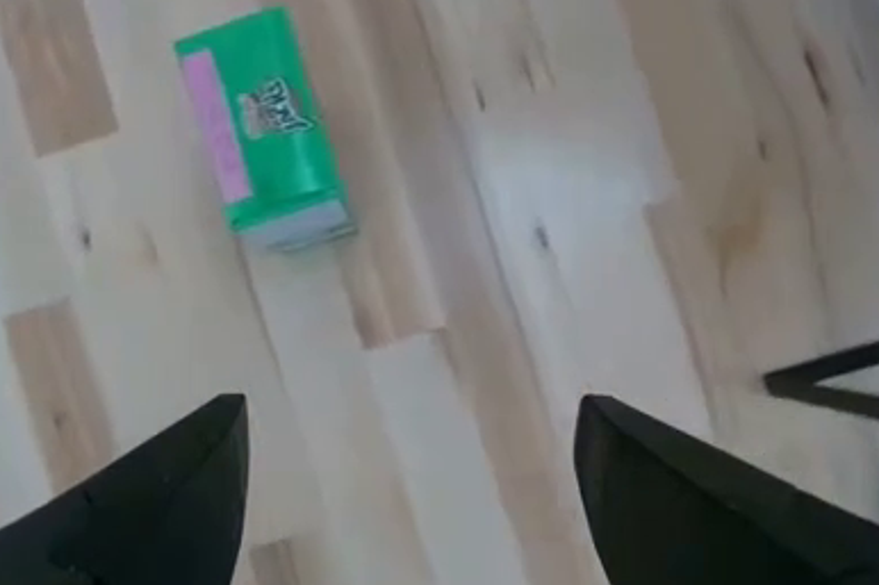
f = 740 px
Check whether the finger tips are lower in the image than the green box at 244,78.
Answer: Yes
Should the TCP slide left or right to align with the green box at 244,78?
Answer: Left
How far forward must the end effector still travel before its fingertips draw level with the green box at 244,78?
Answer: 17.0 cm
